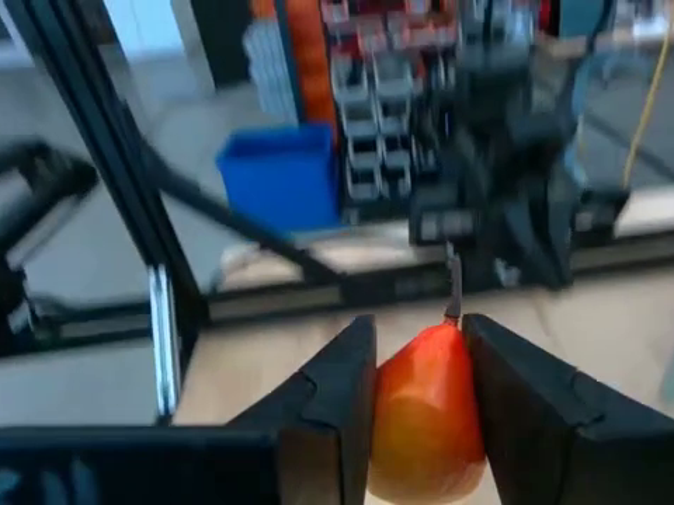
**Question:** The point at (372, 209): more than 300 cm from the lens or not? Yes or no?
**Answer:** No

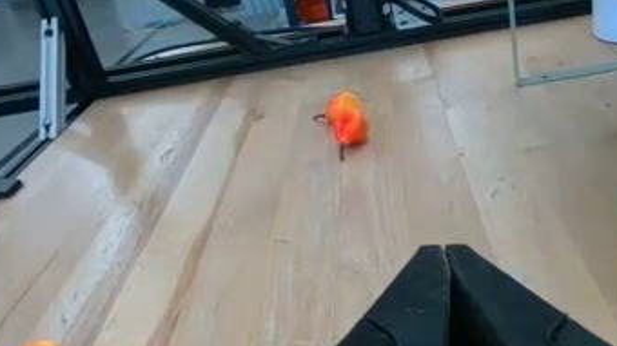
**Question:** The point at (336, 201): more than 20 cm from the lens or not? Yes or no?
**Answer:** Yes

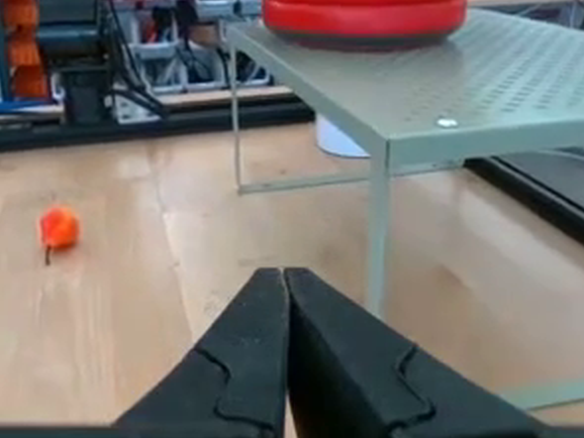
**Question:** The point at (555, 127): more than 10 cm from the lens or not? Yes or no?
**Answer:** Yes

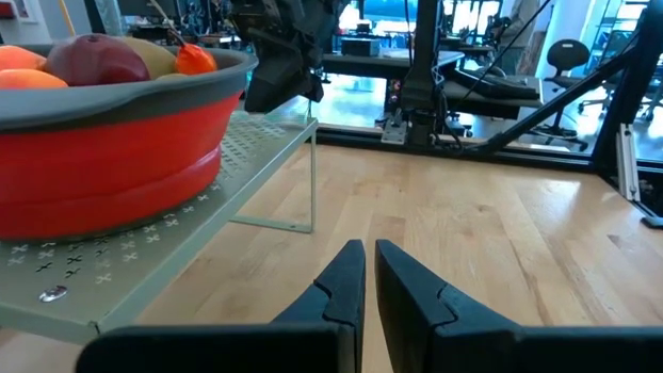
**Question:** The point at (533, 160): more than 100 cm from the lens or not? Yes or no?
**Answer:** No

